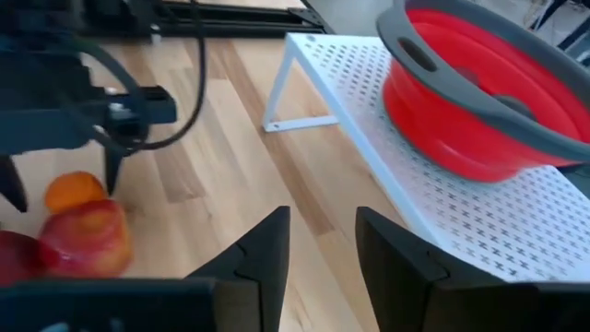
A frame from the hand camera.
<question>Depth reading at the spot at pixel (497,40), in millimetres?</question>
<answer>298</answer>
<question>Compare the spot at pixel (184,114) with the spot at pixel (469,62): which one is closer to the camera?</question>
<answer>spot at pixel (469,62)</answer>
<question>how far away is the spot at pixel (361,131) from the camera in this shot
Use millimetres.</question>
<answer>246</answer>
<question>Let me check the distance from the spot at pixel (134,67) to the spot at pixel (497,40). Use millimetres.</question>
<answer>432</answer>
<question>Camera-wise, the spot at pixel (502,64) or the spot at pixel (134,67), which is closer?</question>
<answer>spot at pixel (502,64)</answer>
